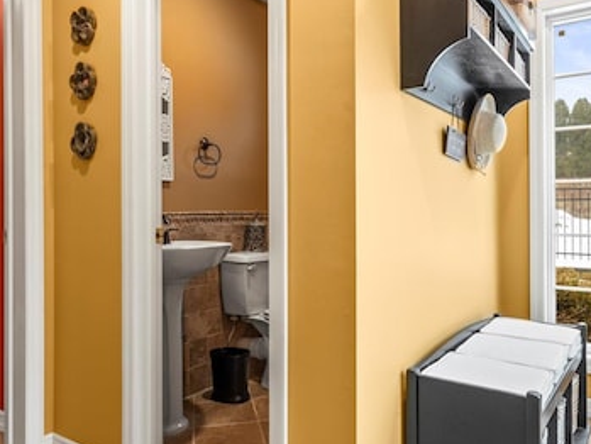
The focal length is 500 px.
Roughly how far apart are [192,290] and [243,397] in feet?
2.37

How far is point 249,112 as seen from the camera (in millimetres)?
3742

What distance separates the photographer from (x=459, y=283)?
7.38 feet

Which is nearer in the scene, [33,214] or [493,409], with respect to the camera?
[493,409]

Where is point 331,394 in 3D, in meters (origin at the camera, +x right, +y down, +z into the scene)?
(0.11, 0.51, 1.46)

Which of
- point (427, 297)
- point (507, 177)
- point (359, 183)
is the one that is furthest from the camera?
point (507, 177)

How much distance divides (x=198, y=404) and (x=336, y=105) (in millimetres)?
2185

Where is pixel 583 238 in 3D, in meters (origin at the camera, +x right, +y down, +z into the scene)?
(1.64, 0.09, 2.76)

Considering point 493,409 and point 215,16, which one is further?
point 215,16

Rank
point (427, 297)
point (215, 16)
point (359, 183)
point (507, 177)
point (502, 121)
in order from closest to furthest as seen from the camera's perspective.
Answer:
point (359, 183) → point (427, 297) → point (502, 121) → point (507, 177) → point (215, 16)

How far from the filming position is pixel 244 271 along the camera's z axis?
3.18m

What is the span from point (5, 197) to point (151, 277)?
84 cm

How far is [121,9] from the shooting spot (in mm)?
2004

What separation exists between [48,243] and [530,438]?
2.06 metres

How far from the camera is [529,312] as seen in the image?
282cm

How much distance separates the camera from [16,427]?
7.31ft

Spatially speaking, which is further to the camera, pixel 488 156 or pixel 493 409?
pixel 488 156

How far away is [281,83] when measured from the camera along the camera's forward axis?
1.55 metres

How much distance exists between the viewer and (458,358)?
1775 millimetres

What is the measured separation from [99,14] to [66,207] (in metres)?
0.84

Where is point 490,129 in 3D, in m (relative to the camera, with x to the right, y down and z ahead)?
(0.93, -0.44, 2.34)

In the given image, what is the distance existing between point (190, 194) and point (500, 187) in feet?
6.25

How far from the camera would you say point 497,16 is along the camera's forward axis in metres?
1.89
